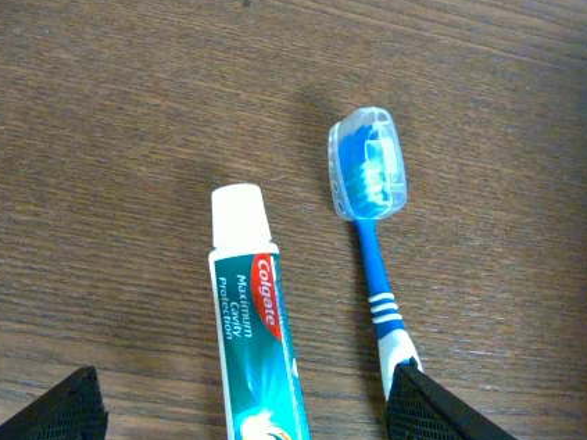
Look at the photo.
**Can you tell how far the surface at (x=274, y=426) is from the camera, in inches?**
Roughly 4.7 in from the viewpoint.

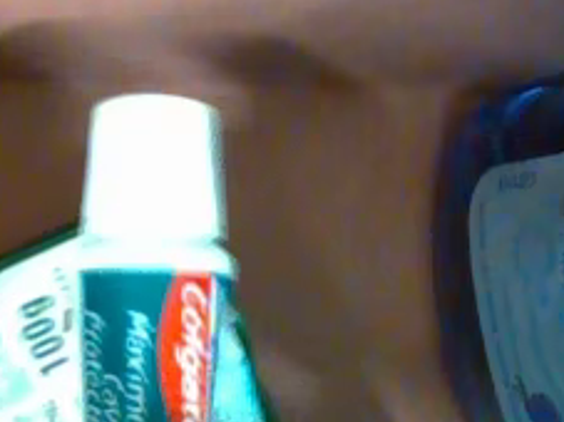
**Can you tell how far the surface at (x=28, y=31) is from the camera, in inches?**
Roughly 4.6 in from the viewpoint.

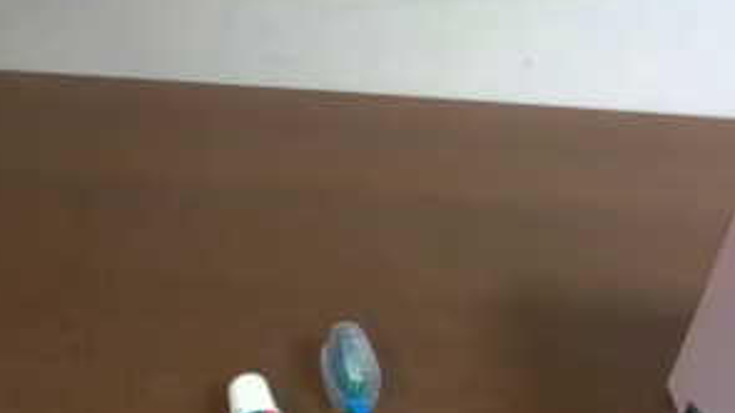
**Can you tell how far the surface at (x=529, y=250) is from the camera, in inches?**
Roughly 18.2 in from the viewpoint.

